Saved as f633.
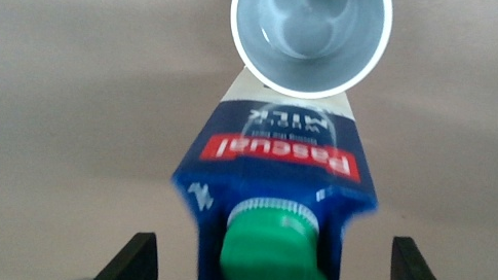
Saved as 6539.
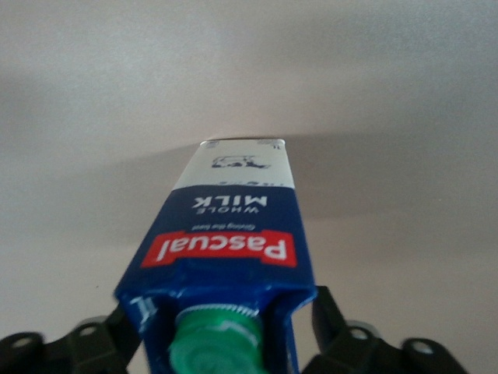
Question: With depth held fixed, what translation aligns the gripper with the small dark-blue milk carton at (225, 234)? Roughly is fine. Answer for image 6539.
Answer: 0 centimetres to the left and 5 centimetres up to line up with the small dark-blue milk carton at (225, 234).

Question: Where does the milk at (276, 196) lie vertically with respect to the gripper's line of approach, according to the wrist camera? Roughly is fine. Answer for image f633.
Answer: The milk at (276, 196) is 4 centimetres up.

